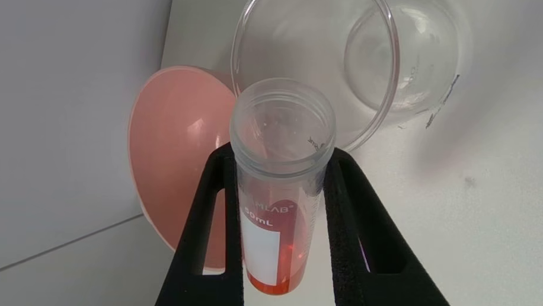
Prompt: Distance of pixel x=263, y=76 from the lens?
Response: That's 20 centimetres.

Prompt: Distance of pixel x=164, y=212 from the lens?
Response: That's 32 centimetres.

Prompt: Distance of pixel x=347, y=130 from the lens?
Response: That's 27 centimetres.

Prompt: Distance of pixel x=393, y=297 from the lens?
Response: That's 7 centimetres.

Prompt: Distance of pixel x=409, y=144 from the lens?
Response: That's 25 centimetres.

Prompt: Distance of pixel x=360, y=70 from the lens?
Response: That's 26 centimetres.

